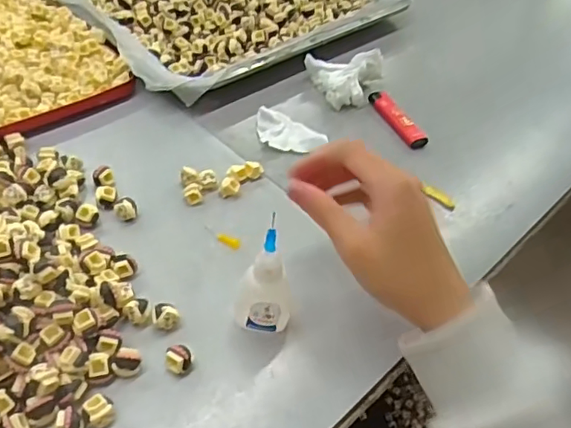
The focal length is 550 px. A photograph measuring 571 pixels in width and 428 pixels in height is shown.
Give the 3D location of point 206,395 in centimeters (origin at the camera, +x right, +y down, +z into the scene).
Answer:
(-4.7, 10.9, 32.9)

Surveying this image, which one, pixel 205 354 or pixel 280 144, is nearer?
pixel 205 354

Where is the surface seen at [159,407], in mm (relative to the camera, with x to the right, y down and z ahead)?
(-73, 113, 320)

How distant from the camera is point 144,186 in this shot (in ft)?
1.444

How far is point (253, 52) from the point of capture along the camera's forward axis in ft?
1.838

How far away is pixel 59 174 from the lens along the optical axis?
408 millimetres

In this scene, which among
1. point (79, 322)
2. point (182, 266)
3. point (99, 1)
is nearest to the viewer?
point (79, 322)

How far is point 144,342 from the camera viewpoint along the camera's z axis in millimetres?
348

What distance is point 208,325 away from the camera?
14.10 inches

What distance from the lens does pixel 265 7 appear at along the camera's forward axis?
0.619m

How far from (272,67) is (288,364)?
0.310 meters

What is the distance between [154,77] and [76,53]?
9.1 centimetres

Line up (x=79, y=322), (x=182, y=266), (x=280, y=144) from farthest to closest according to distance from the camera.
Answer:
(x=280, y=144) > (x=182, y=266) > (x=79, y=322)

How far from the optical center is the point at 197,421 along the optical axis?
317mm

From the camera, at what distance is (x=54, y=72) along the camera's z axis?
19.84 inches

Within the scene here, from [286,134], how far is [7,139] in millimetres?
233

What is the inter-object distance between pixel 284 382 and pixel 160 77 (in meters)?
0.298

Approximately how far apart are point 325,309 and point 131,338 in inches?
5.06

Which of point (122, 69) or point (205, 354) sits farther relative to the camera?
point (122, 69)

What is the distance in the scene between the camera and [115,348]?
331 mm

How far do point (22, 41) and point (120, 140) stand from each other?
7.31 inches

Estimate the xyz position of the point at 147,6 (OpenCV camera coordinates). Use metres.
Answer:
(-0.148, -0.222, 0.589)

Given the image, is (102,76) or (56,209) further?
(102,76)
